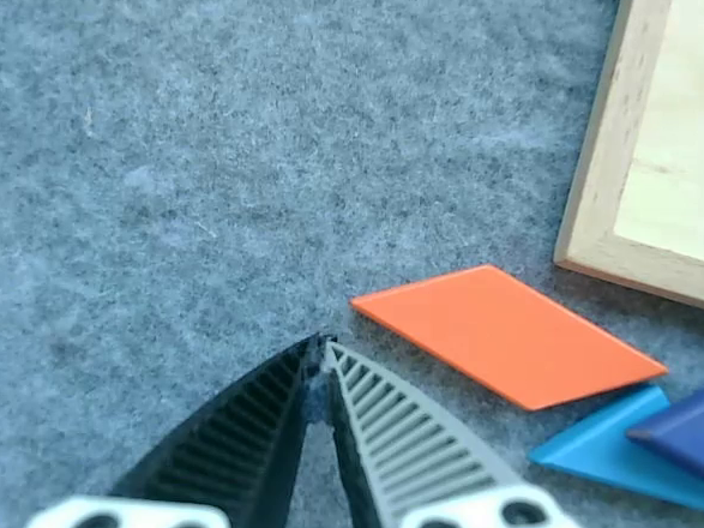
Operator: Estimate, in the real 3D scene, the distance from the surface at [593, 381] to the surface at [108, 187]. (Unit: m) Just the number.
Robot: 0.123
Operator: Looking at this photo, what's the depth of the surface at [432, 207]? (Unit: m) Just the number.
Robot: 0.135
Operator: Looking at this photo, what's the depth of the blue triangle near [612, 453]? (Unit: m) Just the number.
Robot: 0.121
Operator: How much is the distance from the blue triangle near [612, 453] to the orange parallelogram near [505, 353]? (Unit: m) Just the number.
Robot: 0.032
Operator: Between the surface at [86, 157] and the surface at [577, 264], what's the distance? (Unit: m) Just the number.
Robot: 0.121
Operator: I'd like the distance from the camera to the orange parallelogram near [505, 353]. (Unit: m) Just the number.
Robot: 0.123
